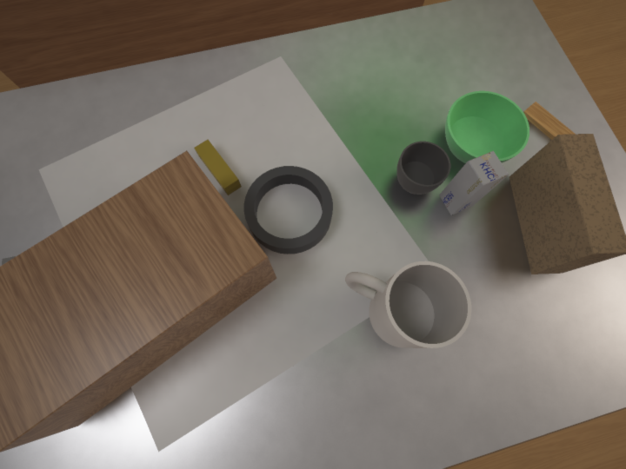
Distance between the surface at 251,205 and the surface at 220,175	2 inches
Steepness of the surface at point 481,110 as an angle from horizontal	65°
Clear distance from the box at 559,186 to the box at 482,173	2 inches
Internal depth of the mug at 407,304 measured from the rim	3 inches
